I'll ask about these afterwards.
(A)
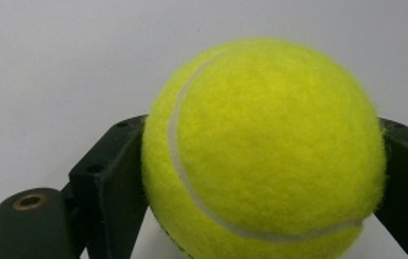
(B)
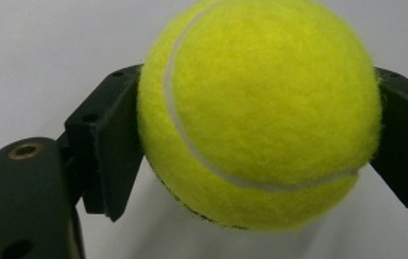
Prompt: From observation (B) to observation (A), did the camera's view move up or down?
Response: up

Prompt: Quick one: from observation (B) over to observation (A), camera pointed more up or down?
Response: up

